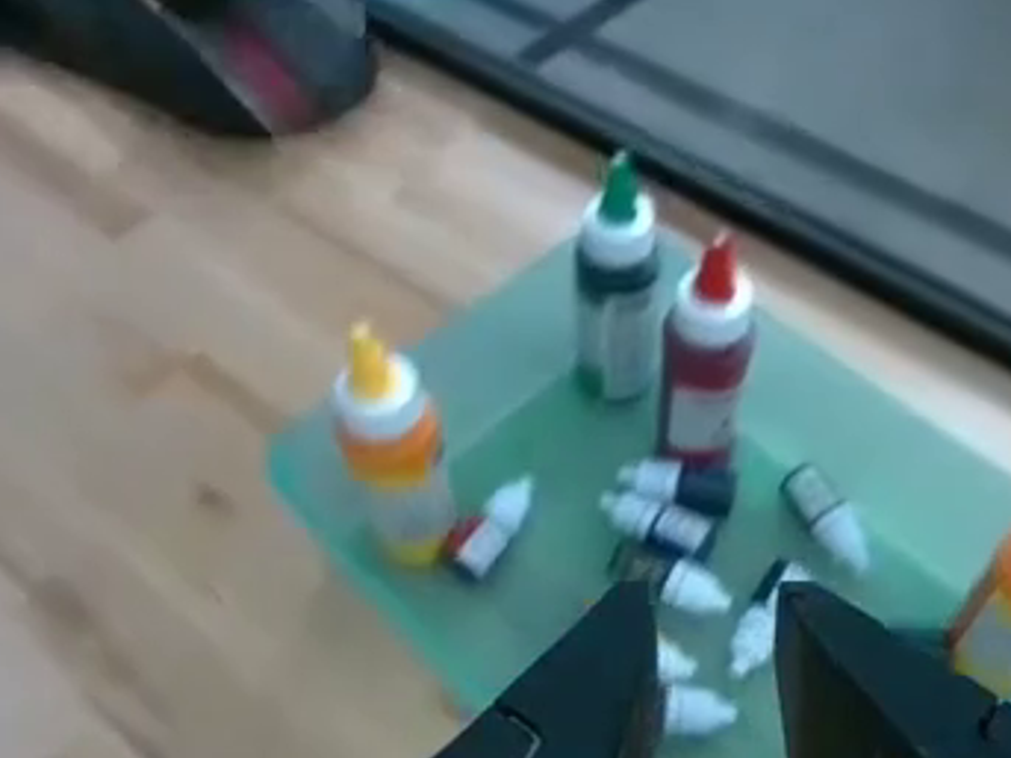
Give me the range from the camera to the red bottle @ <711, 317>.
Around 341mm.
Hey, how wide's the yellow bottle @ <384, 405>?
About 32mm across.
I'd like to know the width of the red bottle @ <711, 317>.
Approximately 33mm.
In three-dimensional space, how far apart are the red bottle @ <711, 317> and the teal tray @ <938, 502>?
The distance is about 145mm.
